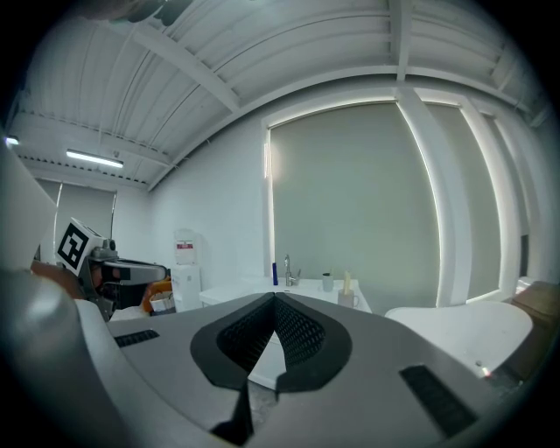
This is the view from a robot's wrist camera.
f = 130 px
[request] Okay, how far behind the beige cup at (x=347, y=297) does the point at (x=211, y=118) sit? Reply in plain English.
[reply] by 86.3 cm
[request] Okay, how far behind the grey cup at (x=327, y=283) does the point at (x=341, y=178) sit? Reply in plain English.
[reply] by 24.3 cm
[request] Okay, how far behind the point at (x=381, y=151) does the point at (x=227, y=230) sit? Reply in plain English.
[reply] by 43.9 cm
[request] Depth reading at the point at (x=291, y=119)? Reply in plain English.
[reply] I'd estimate 126.3 cm.
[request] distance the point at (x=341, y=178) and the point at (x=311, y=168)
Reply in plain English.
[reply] Around 29.1 cm.
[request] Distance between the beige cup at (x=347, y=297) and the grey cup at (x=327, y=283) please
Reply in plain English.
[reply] Straight line: 25.3 cm.
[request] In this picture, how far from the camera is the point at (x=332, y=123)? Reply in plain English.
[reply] Roughly 108.8 cm from the viewpoint.
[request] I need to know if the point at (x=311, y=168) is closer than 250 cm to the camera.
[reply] yep
